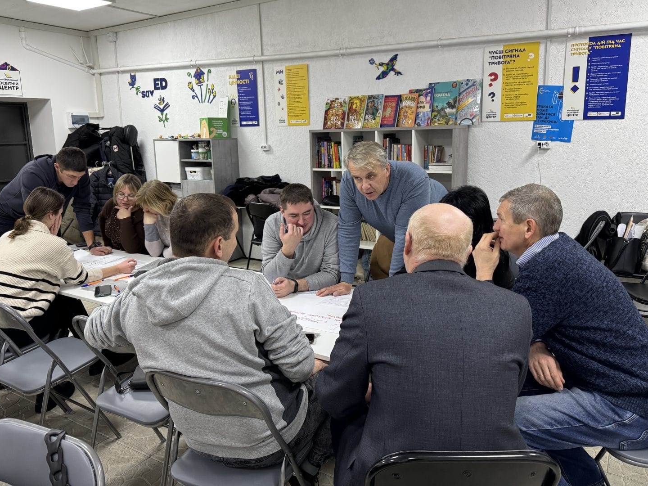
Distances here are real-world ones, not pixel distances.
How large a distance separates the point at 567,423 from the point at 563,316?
336 mm

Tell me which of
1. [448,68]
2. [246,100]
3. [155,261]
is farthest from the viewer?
[246,100]

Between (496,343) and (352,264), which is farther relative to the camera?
(352,264)

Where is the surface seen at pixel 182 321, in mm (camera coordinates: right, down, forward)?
(-398, 221, 1386)

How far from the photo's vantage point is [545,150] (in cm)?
433

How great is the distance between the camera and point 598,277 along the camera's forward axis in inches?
59.6

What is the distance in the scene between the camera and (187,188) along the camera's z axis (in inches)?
241

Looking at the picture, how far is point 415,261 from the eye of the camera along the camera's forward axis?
1.34 metres

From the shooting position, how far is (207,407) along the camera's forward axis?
4.61ft

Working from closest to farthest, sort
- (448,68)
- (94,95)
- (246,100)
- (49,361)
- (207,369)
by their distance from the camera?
(207,369)
(49,361)
(448,68)
(246,100)
(94,95)

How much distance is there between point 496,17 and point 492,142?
1.08 m

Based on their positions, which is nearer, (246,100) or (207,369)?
(207,369)

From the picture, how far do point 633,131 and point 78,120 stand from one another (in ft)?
22.3

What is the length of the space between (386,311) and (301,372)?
49 centimetres

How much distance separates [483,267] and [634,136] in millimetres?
2814

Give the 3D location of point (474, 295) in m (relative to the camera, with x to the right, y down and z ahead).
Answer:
(0.36, 0.13, 1.19)

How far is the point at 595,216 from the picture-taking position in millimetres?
3885

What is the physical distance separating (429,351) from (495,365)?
16 cm

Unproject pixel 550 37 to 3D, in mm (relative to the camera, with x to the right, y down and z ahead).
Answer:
(1903, -1728, 4126)

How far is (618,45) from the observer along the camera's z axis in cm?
391

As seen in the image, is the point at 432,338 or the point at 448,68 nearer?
the point at 432,338

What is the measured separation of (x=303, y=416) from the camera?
1606 millimetres

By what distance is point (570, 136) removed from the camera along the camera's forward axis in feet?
13.8
